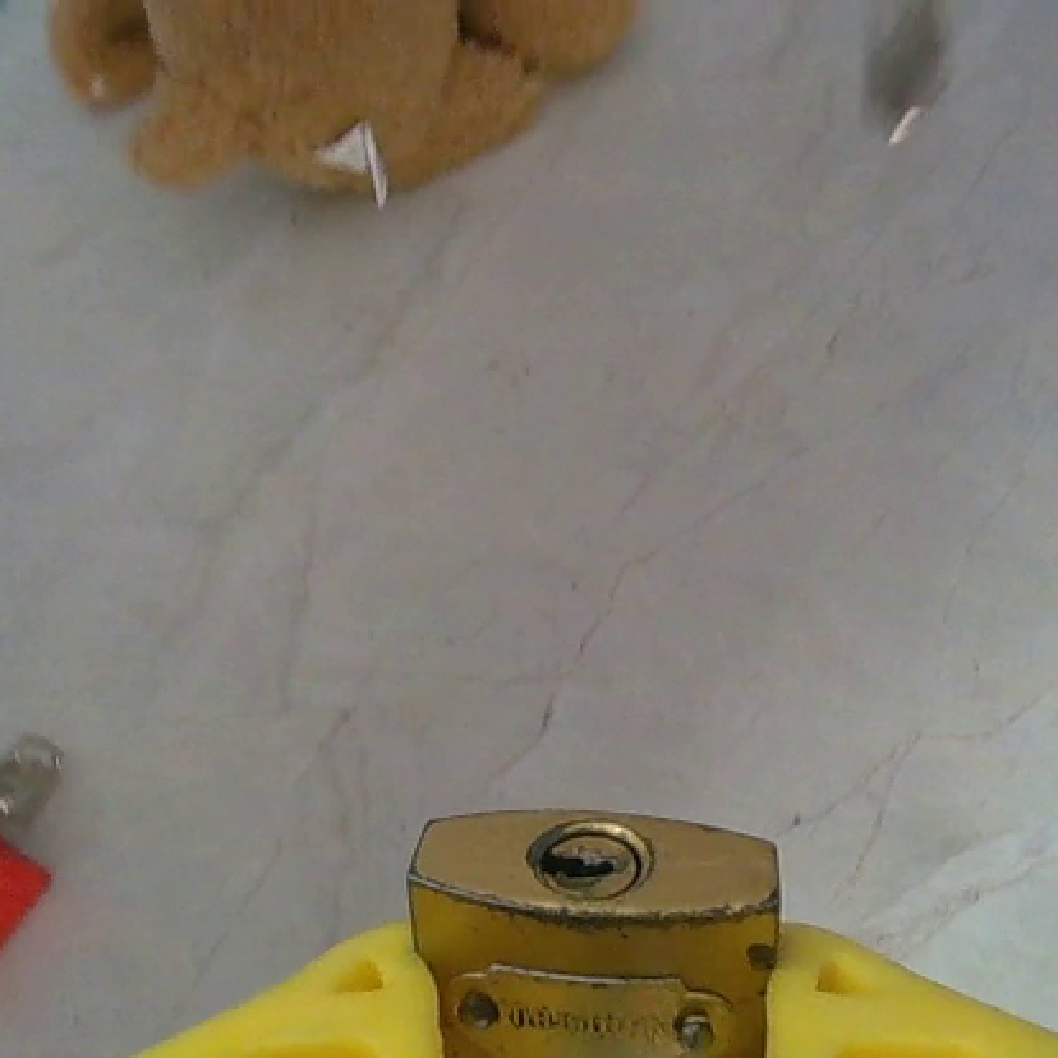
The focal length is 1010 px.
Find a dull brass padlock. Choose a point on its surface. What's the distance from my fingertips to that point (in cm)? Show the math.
Where the fingertips would meet: pixel (604, 996), depth: about 9.3 cm
Dull brass padlock: pixel (596, 946), depth: about 7.9 cm
Ahead = object depth - fingertip depth = 7.9 - 9.3 = -1.4 cm
Right of the fingertips: about -0.1 cm
Down from the fingertips: about -0.9 cm
Straight-line distance = sqrt(ahead^2 + right^2 + down^2) = sqrt((-1.4)^2 + (-0.1)^2 + (-0.9)^2) = 1.7 cm
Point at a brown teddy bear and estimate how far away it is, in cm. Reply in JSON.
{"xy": [359, 95], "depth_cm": 31.6}
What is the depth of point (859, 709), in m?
0.24
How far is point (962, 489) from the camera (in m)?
0.26
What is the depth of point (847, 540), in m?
0.26
